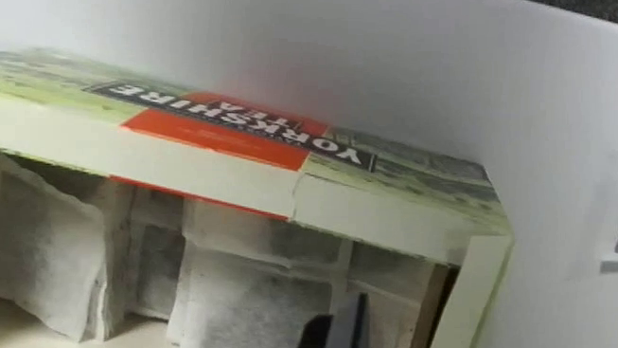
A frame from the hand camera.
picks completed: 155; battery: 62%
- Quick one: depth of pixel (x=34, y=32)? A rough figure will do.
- 0.40 m
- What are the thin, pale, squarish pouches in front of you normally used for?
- Brewing tea
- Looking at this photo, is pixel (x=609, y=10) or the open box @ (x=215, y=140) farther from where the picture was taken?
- pixel (x=609, y=10)
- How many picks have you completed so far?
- 155 picks
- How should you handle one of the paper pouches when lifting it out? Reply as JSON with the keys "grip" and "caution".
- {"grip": "pinch lightly near an edge", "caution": "the thin paper can tear, so avoid squeezing or pulling hard"}
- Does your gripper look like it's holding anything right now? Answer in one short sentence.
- No, your gripper doesn't appear to be holding anything.
